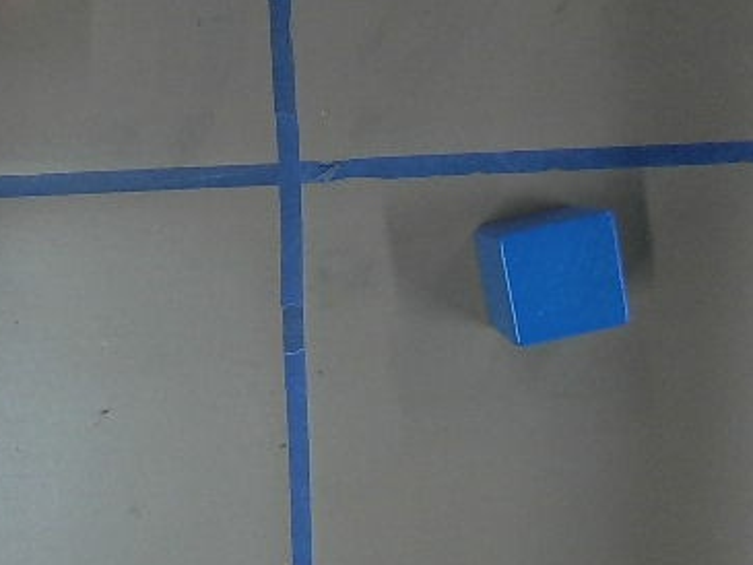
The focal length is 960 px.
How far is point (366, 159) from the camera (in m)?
0.443
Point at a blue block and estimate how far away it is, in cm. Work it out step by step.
Location: (551, 269)
Opposite edges: (541, 214), (566, 337)
Size in pixels = sqrt((566 - 541)^2 + (337 - 214)^2) = 126 px
Actual size: about 5.4 cm
Distance = focal length * actual size / size in pixels = 960 * 5.4 / 126 = 41.1 cm
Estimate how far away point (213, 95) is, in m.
0.437
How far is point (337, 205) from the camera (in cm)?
44.7
